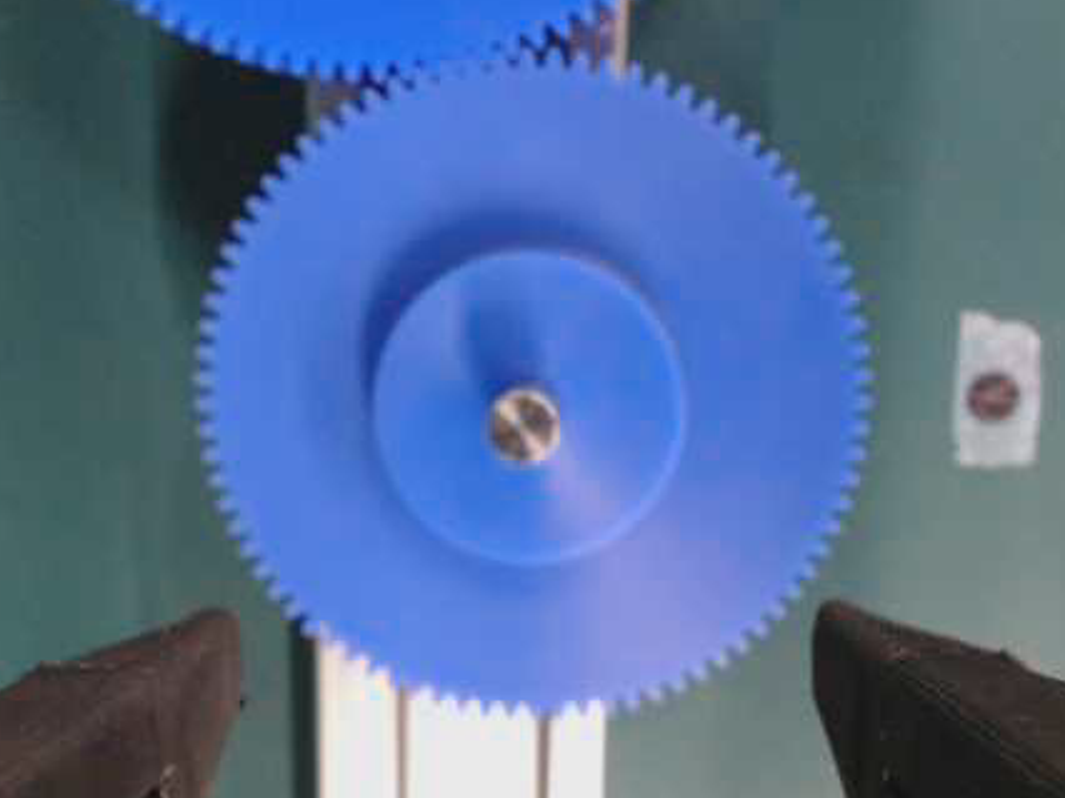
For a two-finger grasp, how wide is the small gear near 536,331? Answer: 4.7 inches, roughly.
